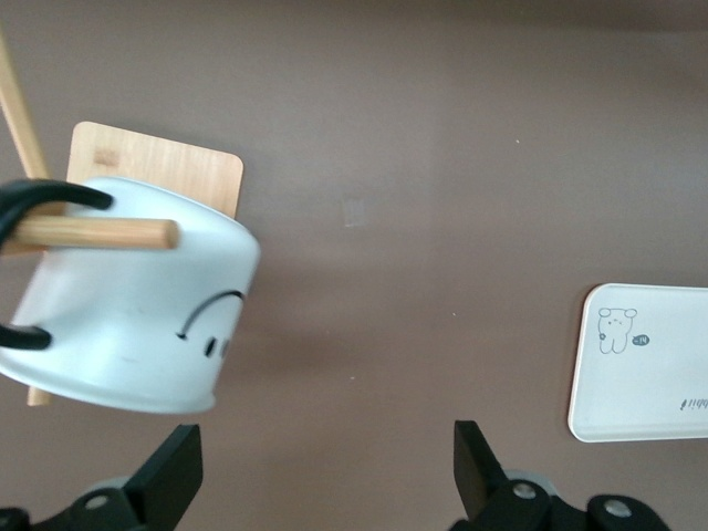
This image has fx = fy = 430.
The left-right offset of the cup at [126, 329] with respect to the end effector is 4 inches left.
The left-right offset of the black handle at [23, 194] with respect to the end effector is 5 inches left.
To be level with the cup at [126, 329], the gripper must still advance 2 inches.
